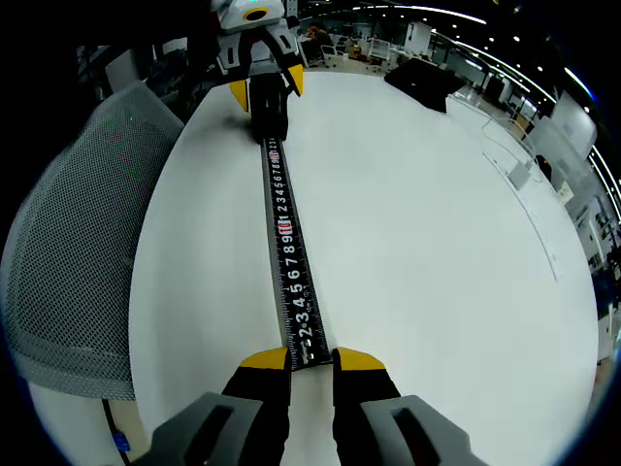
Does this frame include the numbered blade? Yes.
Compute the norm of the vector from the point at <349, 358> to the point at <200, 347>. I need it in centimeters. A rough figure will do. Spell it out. Eleven centimetres.
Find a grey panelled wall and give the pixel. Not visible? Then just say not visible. not visible
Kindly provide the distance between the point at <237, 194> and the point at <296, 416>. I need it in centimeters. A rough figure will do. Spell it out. Twenty centimetres.
